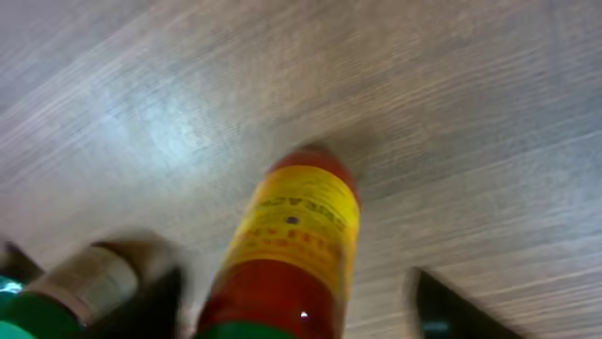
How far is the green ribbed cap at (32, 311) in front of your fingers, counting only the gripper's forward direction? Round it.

approx. 7 centimetres

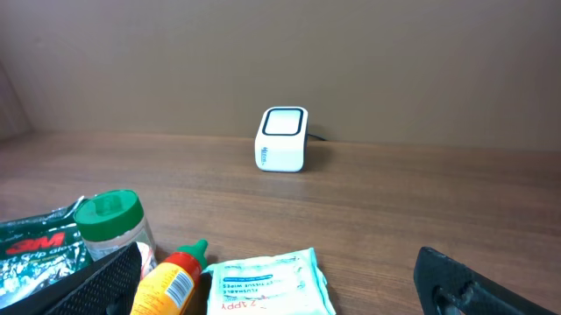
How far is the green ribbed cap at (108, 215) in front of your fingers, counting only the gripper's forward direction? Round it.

approx. 17 centimetres

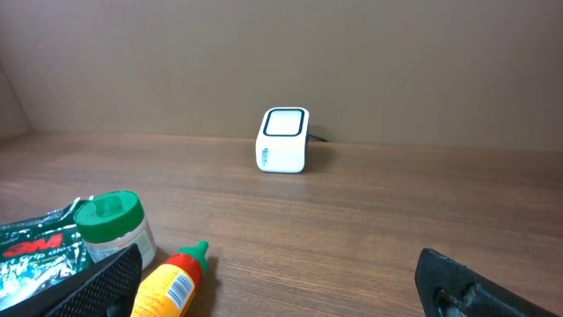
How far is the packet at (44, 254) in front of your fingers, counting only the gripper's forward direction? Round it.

approx. 19 centimetres

